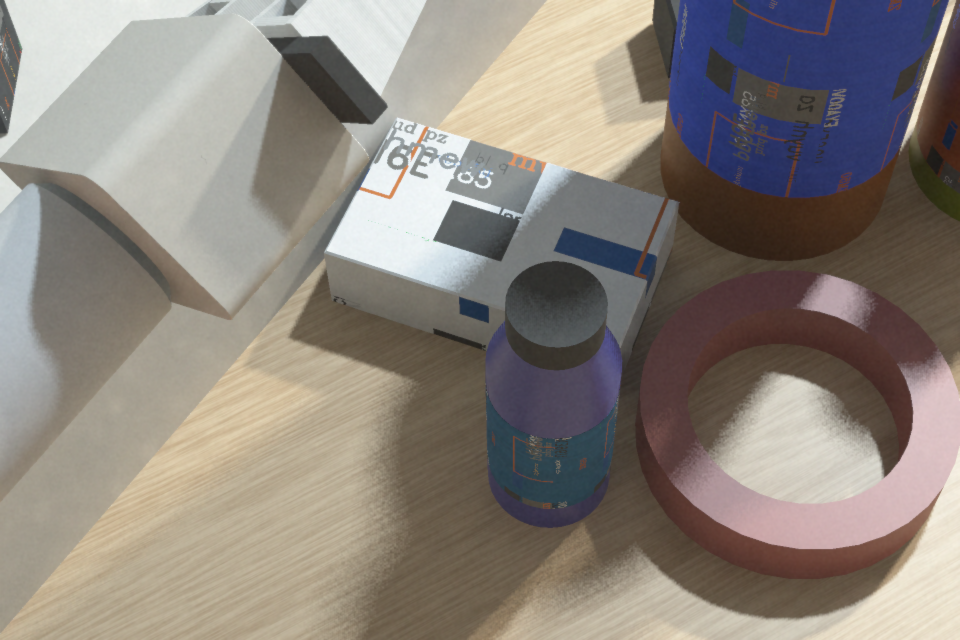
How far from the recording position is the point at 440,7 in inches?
23.63

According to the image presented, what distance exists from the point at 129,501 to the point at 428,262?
0.13m

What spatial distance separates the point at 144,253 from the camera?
34.7 cm

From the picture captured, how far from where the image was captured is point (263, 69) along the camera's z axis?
0.34 m

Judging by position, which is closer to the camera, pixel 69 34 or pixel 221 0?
pixel 221 0

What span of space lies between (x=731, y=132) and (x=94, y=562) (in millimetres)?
262

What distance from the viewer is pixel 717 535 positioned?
1.766 ft

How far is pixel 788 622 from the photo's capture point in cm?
53.8

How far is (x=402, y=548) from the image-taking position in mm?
554

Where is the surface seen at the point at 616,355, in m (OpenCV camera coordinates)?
(0.042, 0.011, 0.499)

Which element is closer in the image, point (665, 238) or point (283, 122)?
point (283, 122)

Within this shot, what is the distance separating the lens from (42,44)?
2.209ft

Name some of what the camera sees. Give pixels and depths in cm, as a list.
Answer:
- box [485,228]: 58.4 cm

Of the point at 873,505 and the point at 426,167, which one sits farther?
the point at 426,167

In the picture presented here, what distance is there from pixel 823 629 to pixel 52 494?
25.4 centimetres

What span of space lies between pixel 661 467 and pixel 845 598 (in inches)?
2.95

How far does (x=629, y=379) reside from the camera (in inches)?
23.14

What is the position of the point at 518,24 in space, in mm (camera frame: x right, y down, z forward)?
(16, -121, 672)
